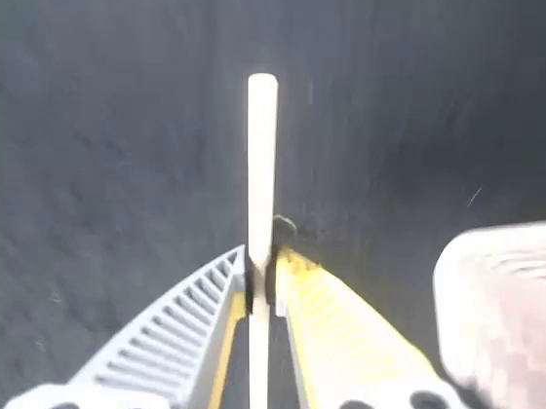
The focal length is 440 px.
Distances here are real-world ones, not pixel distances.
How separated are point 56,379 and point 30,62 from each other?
0.553ft

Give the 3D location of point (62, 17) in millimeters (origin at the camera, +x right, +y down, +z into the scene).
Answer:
(-108, -97, 227)

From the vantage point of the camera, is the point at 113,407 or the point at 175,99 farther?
the point at 175,99

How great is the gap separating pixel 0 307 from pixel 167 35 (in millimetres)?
171

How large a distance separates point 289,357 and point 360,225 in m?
0.078

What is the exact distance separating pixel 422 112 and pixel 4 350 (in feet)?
0.838

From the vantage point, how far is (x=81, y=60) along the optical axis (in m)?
0.229

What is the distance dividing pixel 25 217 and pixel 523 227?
258 mm

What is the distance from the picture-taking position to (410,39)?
0.219 metres

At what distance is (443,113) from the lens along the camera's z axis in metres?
0.223

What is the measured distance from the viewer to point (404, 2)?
8.56 inches

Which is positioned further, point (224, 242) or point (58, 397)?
point (224, 242)

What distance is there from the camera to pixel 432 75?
221 millimetres

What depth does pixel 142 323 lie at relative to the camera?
9.9 centimetres

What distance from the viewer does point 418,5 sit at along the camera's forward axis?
21.7cm

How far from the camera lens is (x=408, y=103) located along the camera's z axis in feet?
0.731

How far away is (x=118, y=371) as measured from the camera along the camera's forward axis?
8.5 cm

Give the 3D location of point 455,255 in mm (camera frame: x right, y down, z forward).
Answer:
(92, 26, 225)

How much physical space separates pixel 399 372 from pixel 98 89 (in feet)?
0.681

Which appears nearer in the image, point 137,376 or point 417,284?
point 137,376

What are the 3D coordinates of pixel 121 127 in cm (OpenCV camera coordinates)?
(-7.9, -4.1, 23.2)
